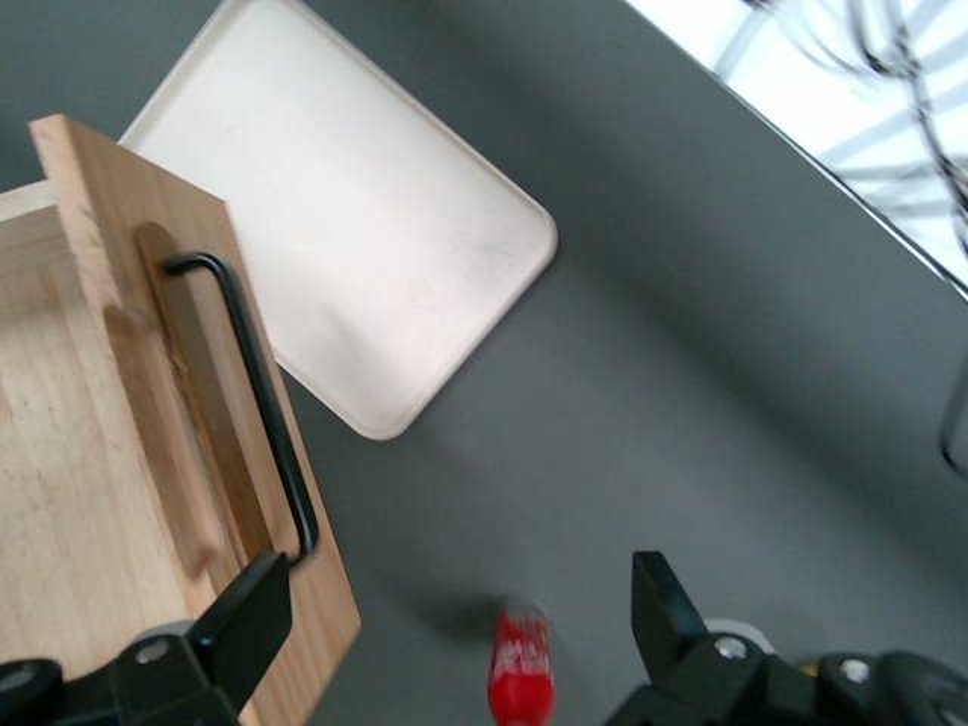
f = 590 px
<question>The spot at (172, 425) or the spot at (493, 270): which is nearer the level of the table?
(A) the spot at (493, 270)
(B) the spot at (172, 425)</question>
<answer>(A)</answer>
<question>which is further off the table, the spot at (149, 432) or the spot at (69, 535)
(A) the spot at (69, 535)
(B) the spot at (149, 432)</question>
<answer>(B)</answer>
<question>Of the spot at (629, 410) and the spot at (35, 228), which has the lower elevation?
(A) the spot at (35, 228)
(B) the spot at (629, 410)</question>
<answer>(B)</answer>
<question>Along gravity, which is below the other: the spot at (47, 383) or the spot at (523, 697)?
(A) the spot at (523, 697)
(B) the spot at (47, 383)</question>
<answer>(A)</answer>
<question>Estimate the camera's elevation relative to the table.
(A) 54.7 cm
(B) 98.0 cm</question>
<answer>(A)</answer>
